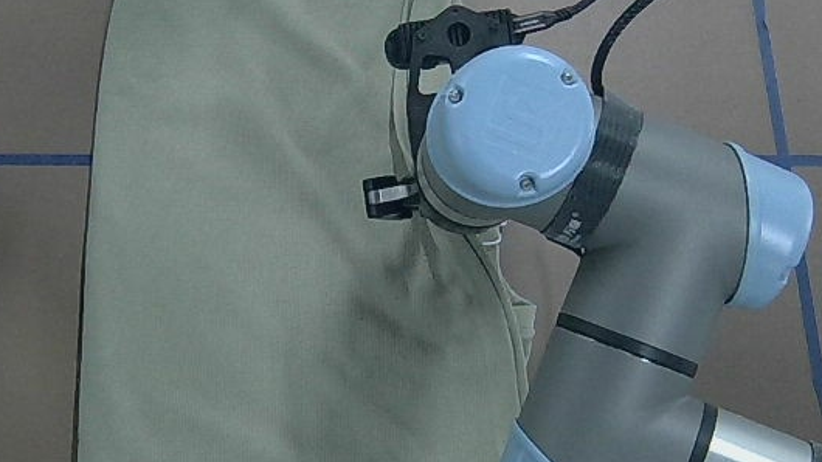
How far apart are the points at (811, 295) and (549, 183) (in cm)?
44.7
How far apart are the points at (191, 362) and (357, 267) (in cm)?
14.9
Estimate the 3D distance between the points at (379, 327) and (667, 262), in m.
0.340
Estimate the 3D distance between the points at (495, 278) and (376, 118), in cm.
17.8
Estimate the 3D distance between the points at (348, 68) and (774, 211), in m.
0.467
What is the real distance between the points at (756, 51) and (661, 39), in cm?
8.3
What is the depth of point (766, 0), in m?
0.966
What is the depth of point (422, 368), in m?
0.829
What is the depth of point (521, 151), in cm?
51.1
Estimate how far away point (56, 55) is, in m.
0.934
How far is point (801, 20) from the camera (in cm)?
95.0
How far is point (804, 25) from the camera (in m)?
0.946
